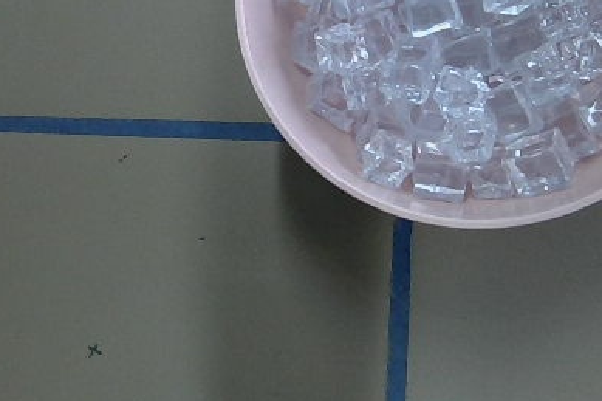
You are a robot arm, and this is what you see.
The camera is 38.8 centimetres above the table.
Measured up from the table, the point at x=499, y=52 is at 6.3 centimetres.
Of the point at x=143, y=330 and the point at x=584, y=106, the point at x=584, y=106 is higher.
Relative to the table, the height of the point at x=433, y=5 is 6.6 centimetres.
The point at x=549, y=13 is 6.5 centimetres above the table.
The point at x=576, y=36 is 6.2 centimetres above the table.
